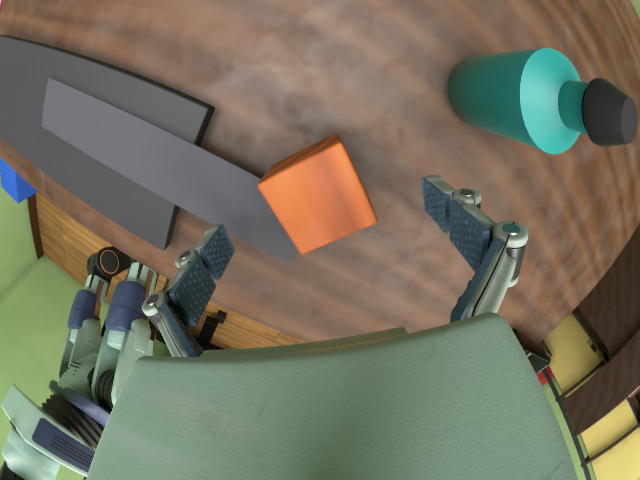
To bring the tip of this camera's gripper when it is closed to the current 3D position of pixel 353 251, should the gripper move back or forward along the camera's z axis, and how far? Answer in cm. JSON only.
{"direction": "forward", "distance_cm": 7.2}

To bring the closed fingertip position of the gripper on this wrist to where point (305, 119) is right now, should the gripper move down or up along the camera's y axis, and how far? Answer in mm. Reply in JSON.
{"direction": "up", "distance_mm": 75}

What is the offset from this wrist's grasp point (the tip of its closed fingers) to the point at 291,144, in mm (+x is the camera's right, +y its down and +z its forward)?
(-24, -59, 22)

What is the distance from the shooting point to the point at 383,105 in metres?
0.173

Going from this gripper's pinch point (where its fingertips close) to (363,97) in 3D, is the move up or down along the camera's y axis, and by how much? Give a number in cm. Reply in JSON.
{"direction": "up", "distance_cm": 9.0}

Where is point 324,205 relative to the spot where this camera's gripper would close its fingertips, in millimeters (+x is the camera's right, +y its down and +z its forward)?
(2, -6, -6)

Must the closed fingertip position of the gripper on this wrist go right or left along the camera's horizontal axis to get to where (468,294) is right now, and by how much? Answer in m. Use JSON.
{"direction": "right", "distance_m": 0.044}

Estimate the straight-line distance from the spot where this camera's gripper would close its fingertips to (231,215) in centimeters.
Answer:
8.1

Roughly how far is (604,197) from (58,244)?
2.479 metres

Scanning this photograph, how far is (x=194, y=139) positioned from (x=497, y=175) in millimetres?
264

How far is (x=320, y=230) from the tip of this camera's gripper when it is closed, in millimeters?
11

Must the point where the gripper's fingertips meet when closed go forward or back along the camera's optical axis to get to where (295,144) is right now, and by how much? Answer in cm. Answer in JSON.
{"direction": "forward", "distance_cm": 2.2}

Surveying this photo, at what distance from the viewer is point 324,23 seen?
0.141m

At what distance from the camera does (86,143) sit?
163 mm

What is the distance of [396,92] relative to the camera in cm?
16.7

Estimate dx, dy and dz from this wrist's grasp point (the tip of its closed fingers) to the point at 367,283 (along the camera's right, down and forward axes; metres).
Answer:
(0.048, 0.061, 0.092)

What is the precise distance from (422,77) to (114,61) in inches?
10.68

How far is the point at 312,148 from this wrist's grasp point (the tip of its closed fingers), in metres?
0.047

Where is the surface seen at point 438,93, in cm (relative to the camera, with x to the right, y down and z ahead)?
(9.3, -11.5, 16.4)

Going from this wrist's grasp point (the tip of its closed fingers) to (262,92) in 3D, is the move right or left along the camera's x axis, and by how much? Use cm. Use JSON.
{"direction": "left", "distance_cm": 4.5}
